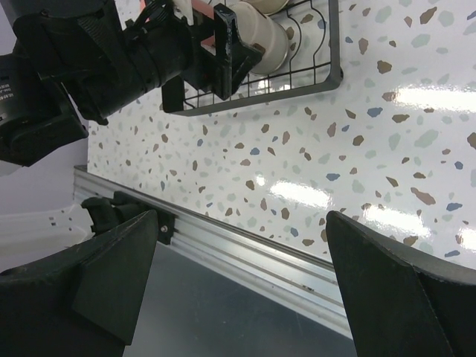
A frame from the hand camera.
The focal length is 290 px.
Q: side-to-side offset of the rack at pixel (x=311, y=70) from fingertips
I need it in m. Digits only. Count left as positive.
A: -0.099
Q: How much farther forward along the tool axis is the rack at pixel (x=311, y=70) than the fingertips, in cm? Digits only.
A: 31.5
